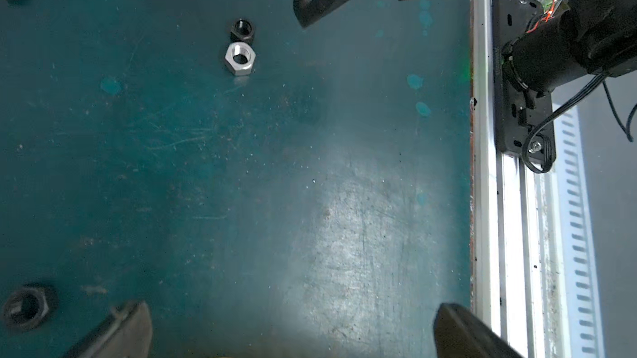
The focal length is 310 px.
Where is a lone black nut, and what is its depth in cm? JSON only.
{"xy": [28, 307], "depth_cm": 19.2}
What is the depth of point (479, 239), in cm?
28.9
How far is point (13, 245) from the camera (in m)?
0.197
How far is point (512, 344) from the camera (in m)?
0.271
